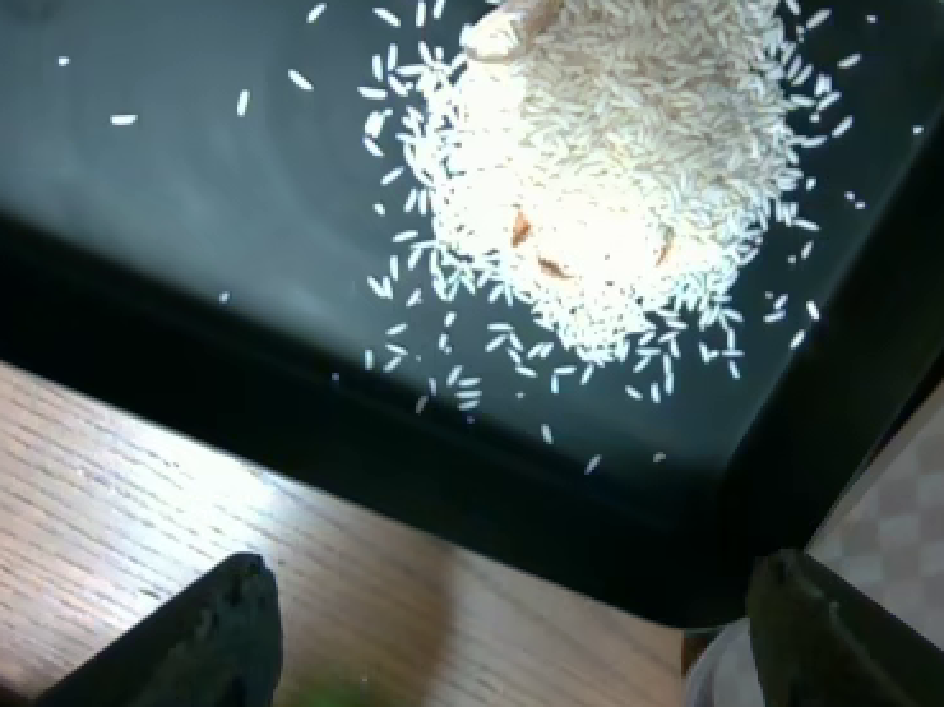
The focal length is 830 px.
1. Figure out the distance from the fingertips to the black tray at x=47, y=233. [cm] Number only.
18.4
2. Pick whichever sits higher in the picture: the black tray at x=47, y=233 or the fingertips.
the black tray at x=47, y=233
